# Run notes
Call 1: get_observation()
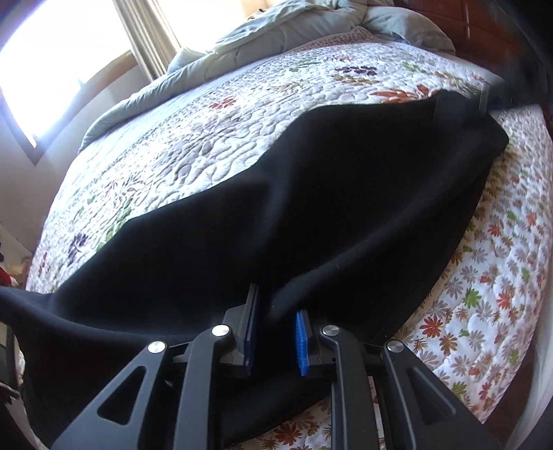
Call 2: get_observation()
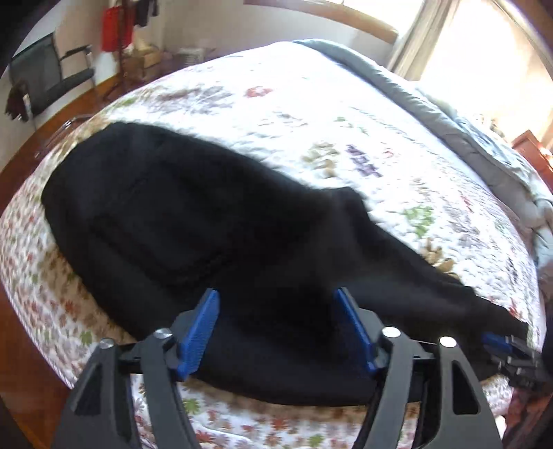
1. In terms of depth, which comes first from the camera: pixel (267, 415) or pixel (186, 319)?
pixel (186, 319)
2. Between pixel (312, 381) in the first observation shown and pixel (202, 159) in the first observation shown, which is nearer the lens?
pixel (312, 381) in the first observation shown
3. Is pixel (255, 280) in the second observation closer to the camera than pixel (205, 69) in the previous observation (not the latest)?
yes
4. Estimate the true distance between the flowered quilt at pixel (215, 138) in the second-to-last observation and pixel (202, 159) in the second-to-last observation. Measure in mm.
48 millimetres
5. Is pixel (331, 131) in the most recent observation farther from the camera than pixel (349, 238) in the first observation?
yes
